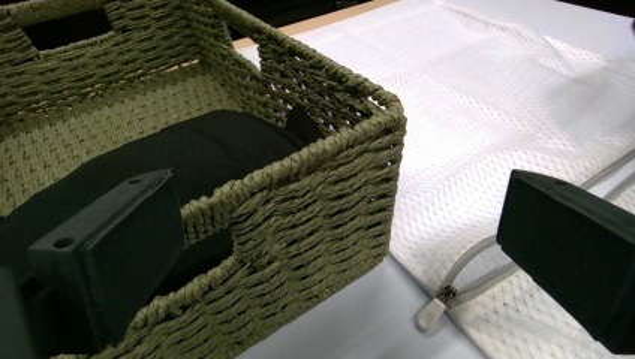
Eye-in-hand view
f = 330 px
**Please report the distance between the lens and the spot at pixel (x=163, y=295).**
Approx. 5.5 inches

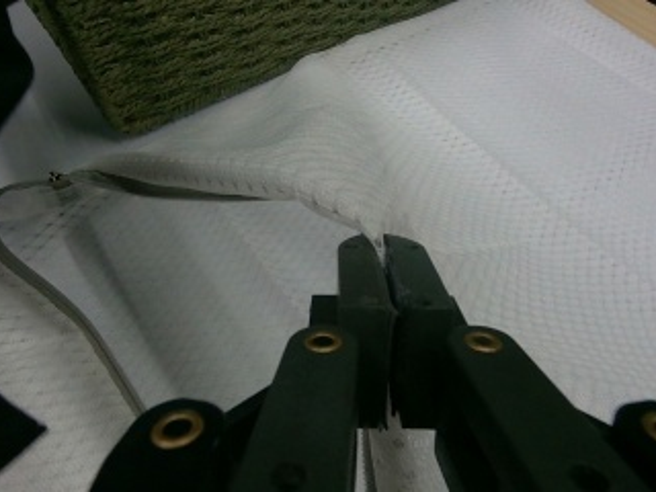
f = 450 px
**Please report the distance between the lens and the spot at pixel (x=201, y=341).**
Approx. 8.0 inches

